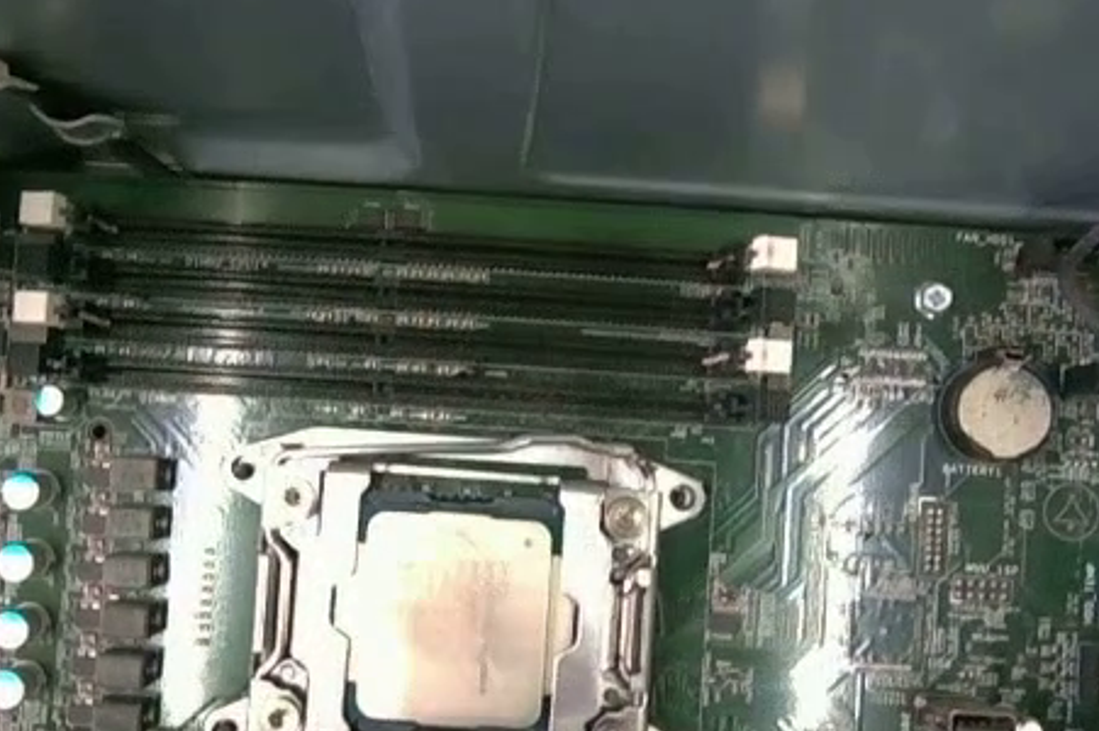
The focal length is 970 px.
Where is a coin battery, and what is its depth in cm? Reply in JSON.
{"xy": [995, 403], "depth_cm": 20.2}
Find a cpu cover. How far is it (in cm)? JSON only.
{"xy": [452, 478], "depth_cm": 20.6}
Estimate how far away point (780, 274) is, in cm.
19.4
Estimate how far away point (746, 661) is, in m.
0.206
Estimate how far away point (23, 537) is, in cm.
20.7
